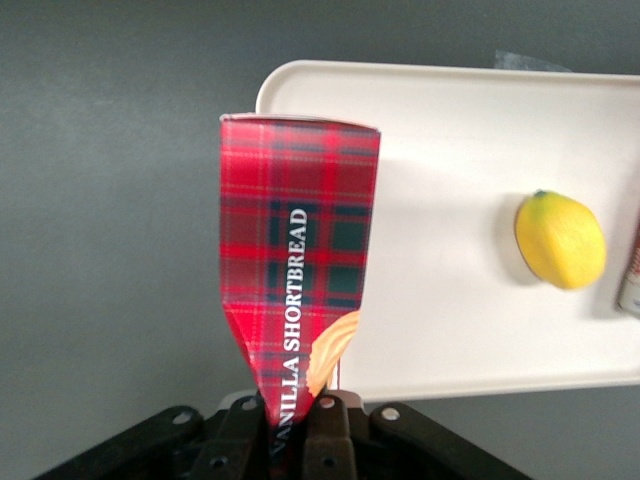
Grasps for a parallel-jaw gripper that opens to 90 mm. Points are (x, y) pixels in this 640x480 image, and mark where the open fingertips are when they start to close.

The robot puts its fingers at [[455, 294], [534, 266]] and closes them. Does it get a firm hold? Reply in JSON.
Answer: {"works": false, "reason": "finger_hits_object"}

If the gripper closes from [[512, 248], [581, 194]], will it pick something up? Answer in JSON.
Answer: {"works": true}

